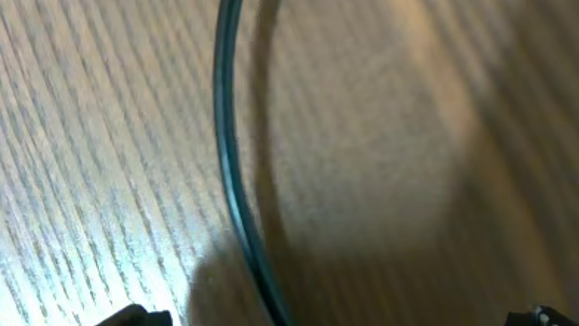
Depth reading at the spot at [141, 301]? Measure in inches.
4.5in
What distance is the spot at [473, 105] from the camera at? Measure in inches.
4.7in
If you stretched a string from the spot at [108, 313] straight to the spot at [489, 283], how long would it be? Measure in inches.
3.6in
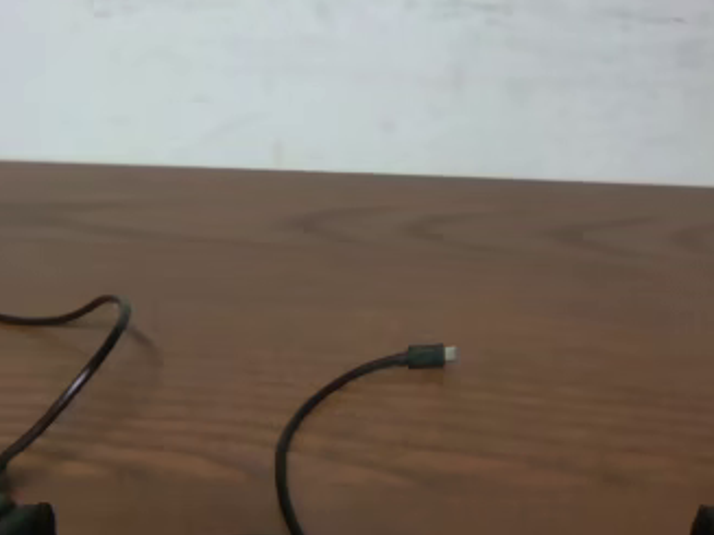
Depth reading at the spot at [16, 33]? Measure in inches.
22.5in
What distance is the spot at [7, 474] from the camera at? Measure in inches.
12.4in
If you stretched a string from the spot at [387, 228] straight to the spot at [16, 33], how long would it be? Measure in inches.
13.1in
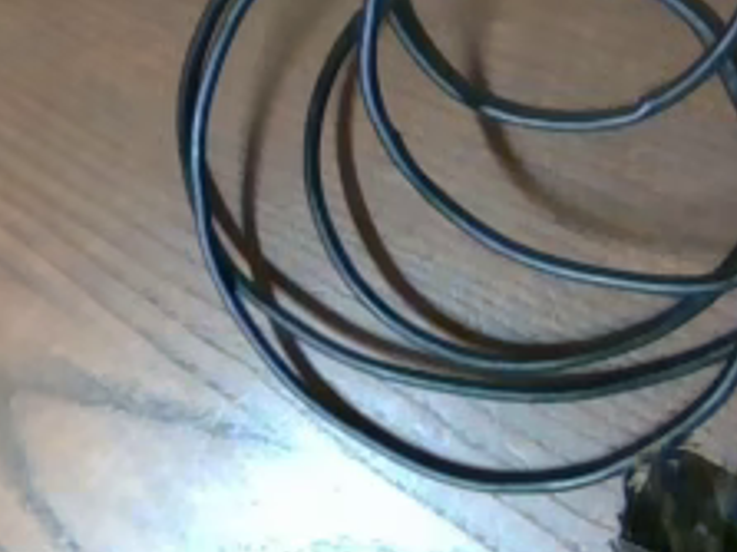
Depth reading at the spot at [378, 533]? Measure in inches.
12.0in
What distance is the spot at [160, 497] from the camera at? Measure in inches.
12.7in
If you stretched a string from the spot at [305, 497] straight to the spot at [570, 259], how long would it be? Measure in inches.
4.0in
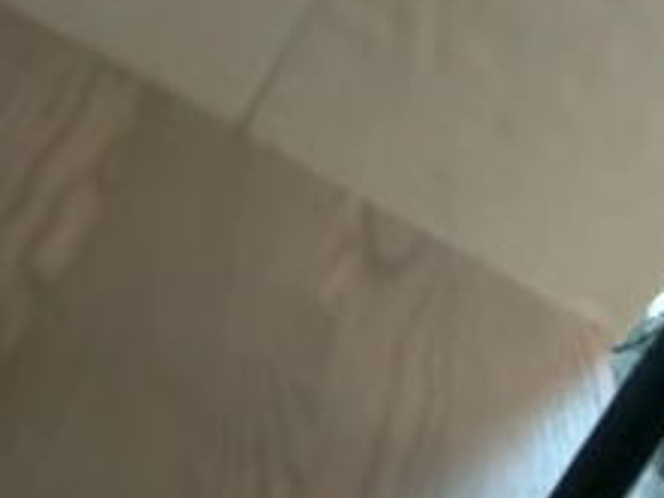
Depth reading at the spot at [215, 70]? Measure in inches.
33.2in
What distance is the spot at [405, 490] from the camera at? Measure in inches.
24.9in
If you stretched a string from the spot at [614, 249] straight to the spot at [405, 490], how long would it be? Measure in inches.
14.2in
